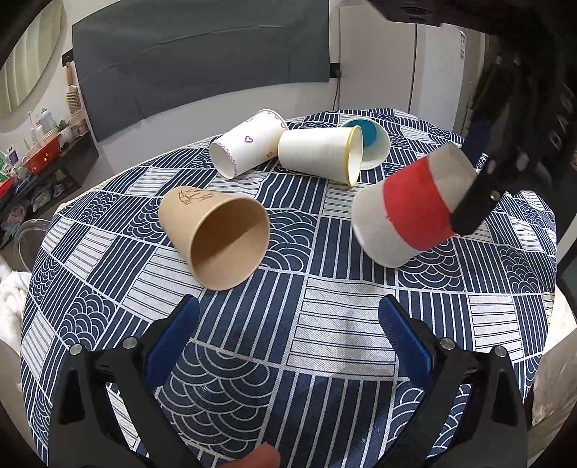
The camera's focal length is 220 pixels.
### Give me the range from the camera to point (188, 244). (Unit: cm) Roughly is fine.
The camera is 12 cm from point (188, 244).

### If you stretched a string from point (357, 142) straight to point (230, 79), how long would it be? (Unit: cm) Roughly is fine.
About 81 cm.

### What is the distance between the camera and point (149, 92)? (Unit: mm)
The depth is 622 mm.

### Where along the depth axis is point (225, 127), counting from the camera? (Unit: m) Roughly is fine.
The camera is 0.90 m from point (225, 127).

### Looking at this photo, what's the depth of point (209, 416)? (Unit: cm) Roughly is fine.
Somewhere near 10 cm.

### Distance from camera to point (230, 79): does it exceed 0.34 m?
yes

